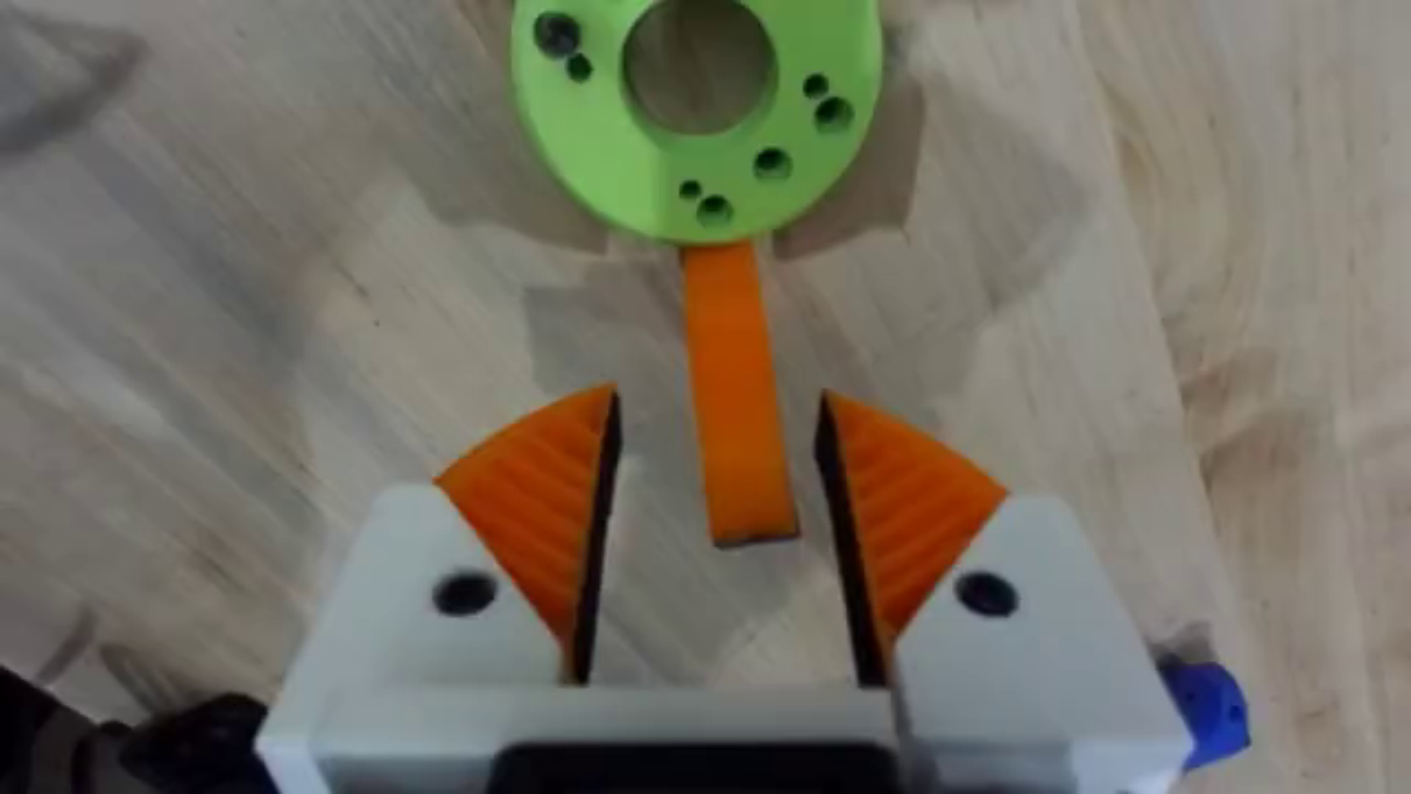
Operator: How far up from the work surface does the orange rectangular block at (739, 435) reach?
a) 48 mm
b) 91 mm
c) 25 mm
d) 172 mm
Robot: b
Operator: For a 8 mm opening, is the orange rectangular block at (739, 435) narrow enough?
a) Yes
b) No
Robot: b
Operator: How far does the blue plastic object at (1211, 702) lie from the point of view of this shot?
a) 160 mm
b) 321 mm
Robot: b
